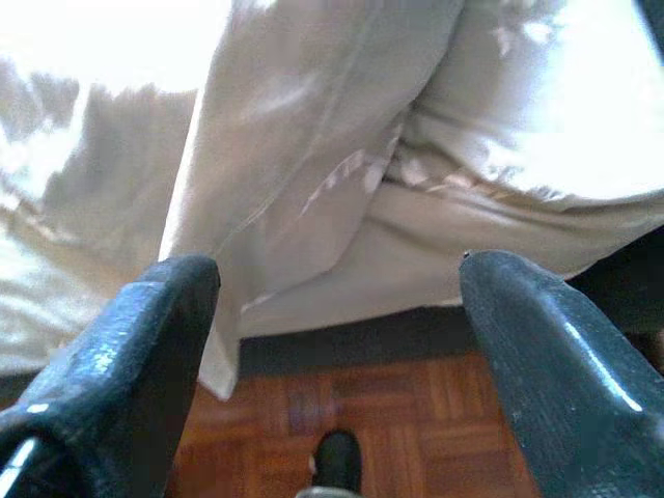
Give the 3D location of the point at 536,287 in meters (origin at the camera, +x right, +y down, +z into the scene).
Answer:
(0.036, 0.007, 0.073)

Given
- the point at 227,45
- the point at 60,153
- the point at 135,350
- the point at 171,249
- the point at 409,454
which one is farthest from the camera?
the point at 409,454

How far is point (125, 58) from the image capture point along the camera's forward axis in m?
0.177

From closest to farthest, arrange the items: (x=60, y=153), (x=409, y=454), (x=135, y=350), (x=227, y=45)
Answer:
(x=135, y=350), (x=227, y=45), (x=60, y=153), (x=409, y=454)

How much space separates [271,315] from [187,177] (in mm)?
133

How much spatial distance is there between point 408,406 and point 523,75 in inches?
22.54

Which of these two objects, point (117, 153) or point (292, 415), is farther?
point (292, 415)

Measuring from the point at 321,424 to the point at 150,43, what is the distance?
670 millimetres

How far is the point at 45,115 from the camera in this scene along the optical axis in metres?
0.211

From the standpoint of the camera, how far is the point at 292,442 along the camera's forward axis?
2.341 ft

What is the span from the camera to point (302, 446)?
0.713m

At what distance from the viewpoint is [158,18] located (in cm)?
17.3

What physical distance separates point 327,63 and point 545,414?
163 mm

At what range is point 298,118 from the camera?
0.602 feet

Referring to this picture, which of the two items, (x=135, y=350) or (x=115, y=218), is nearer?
(x=135, y=350)

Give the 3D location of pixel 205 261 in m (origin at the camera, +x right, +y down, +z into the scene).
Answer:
(-0.028, 0.004, 0.093)

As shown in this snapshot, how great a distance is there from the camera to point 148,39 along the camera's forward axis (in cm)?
17.3

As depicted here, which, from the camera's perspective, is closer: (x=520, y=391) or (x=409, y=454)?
(x=520, y=391)

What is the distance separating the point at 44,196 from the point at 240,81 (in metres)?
0.160

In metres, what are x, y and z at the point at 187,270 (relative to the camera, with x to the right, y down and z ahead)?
(-0.029, 0.005, 0.084)

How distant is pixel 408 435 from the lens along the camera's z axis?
2.300ft

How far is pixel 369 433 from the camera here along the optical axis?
0.705 meters

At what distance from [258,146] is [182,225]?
0.160 feet
